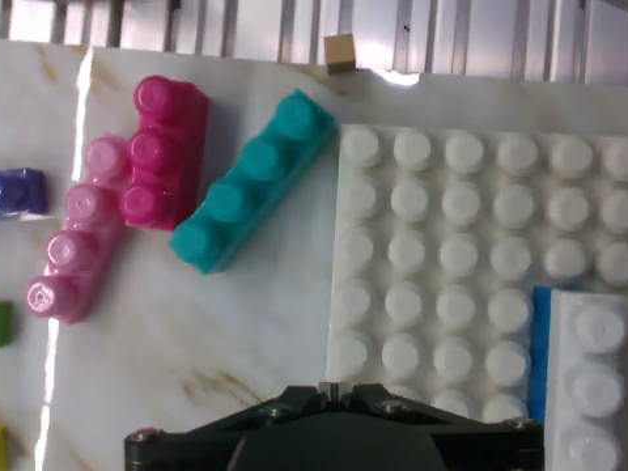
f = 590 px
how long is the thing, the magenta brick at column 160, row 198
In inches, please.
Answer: ~3.5 inches.
